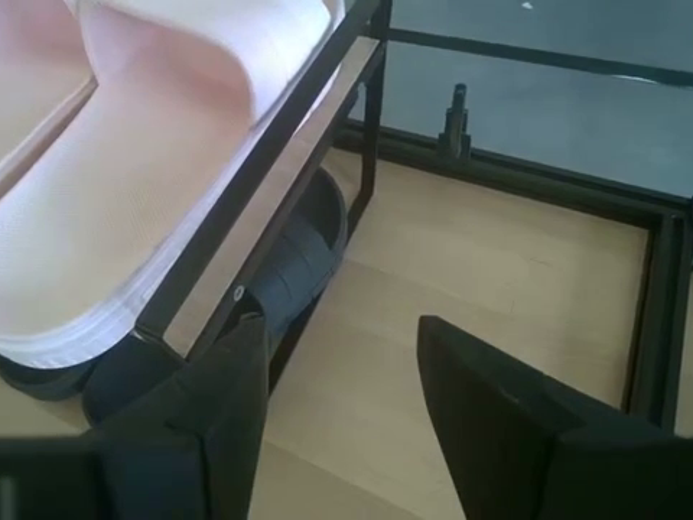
The photo places pixel (x=635, y=85) at a depth of 43.1 centimetres.
The estimated distance from pixel (x=635, y=85) to pixel (x=493, y=97) is 12.4 centimetres.
In camera coordinates, pixel (x=6, y=32) has a depth of 23.4 centimetres.
The range from the camera to pixel (x=280, y=269) is 28.5 centimetres.
The camera is separated from pixel (x=403, y=413) by 30.4 centimetres.
Comparing how far pixel (x=493, y=97) and pixel (x=7, y=195) are from the camera, the farther is pixel (x=493, y=97).
